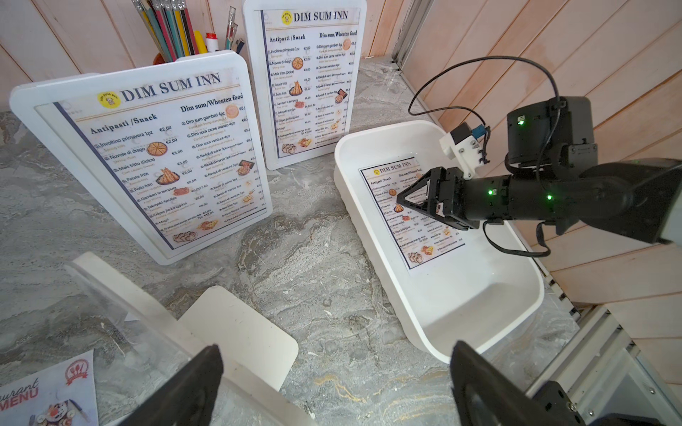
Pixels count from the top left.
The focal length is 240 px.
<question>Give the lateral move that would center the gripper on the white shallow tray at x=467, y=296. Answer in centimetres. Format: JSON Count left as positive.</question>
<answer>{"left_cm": -22.8}</answer>
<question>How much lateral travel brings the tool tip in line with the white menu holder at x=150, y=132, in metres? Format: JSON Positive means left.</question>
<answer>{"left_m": 0.165}</answer>
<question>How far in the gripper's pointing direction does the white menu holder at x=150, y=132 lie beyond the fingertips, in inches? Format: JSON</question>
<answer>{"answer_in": 6.3}</answer>
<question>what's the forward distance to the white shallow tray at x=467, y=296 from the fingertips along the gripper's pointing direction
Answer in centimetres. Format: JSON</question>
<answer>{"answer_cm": 24.6}</answer>
